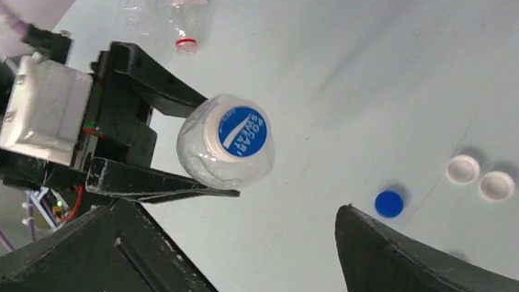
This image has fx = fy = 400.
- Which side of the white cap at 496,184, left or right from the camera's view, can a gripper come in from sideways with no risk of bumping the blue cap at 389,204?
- Right
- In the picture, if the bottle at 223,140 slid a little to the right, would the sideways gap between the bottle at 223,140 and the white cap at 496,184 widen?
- No
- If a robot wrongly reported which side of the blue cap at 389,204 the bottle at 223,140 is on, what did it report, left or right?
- Right
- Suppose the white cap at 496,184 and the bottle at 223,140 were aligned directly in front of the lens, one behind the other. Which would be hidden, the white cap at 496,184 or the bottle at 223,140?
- The white cap
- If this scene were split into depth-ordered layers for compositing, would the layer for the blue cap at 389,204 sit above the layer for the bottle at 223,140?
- No
